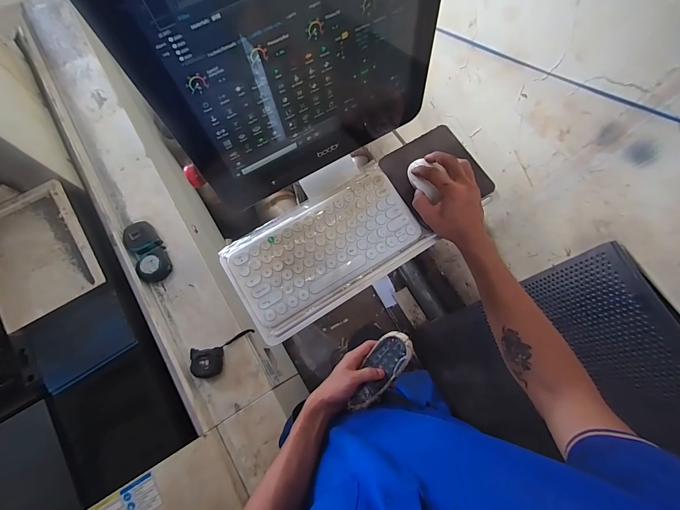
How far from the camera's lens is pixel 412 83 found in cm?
44.8

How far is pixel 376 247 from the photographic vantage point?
50.8 centimetres

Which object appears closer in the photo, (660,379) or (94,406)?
(660,379)

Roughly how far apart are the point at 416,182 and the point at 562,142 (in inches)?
15.04

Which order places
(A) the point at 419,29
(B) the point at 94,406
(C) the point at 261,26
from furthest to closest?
1. (B) the point at 94,406
2. (A) the point at 419,29
3. (C) the point at 261,26

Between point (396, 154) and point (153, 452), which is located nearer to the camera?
point (396, 154)

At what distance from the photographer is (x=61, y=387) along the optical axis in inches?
28.59

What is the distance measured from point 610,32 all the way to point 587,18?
0.045 m

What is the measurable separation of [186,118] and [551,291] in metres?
0.869

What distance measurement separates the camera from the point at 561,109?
2.084 feet

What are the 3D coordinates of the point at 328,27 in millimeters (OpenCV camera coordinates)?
(-12, -226, 322)

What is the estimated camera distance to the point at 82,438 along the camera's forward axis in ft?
2.289

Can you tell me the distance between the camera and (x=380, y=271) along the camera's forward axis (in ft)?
1.667

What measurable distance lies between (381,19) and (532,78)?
47.8 centimetres

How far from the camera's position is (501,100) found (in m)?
0.757

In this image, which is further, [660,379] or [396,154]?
[660,379]

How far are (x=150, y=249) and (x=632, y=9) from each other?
1.030m

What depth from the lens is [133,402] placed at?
0.721 metres

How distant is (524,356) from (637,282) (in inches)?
15.89

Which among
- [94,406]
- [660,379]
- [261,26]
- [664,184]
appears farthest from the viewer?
[94,406]

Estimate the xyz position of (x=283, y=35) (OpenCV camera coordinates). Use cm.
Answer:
(-5.3, -20.6, 30.4)

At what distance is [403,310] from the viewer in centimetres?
158.1

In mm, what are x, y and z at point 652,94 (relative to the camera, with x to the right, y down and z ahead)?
(474, -244, 491)
